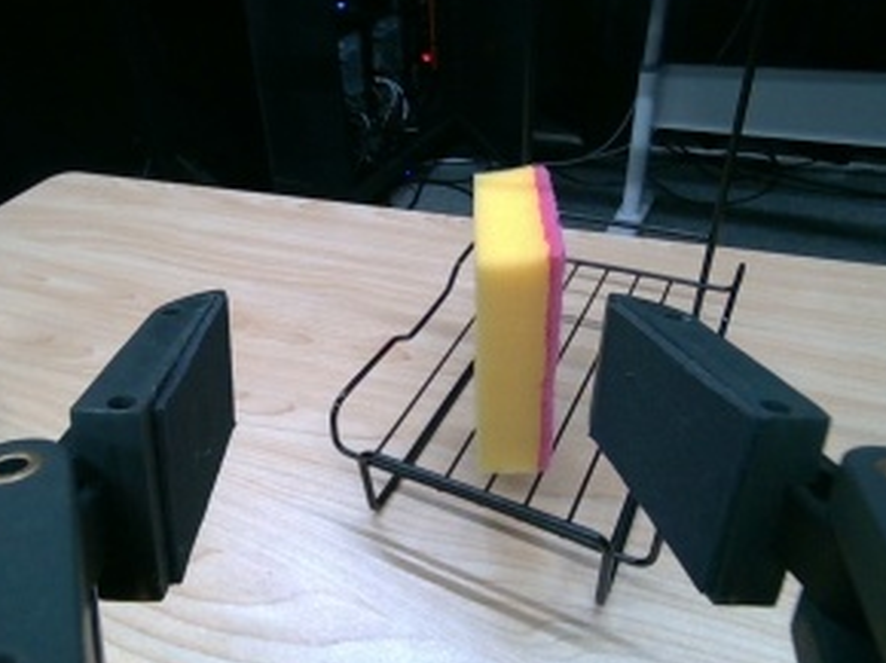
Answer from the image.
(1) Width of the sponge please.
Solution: 2.7 centimetres
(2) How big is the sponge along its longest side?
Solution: 12.5 centimetres
